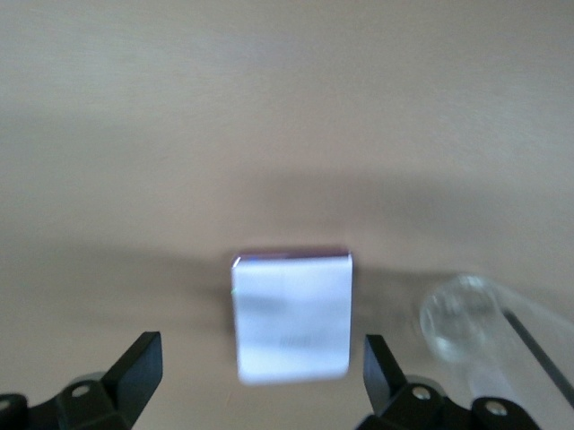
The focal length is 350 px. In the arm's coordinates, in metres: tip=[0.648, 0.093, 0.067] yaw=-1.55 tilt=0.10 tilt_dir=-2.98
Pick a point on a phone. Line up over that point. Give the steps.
Phone: at (292, 316)
Where the gripper would land: (269, 291)
Error right in the picture ≈ 0.014 m
Error up in the picture ≈ -0.018 m
Picture right, in the arm's axes = (cos(yaw), sin(yaw)) = (cos(-1.55), sin(-1.55)) = (0.021, -1.000)
Picture up, in the arm's axes = (-sin(yaw), cos(yaw)) = (1.000, 0.021)
Move = error right · picture right + error up · picture up = 0.014 · (0.021, -1.000) + (-0.018) · (1.000, 0.021) = (-0.018, -0.014) m
Goal = tip + move = (0.648, 0.093) + (-0.018, -0.014) = (0.630, 0.079) m
Length of the move = √((-0.018)² + (-0.014)²) = 0.023 m
Lined up to begin with (within 0.02 m)? 0.023 ≥ 0.02, so no
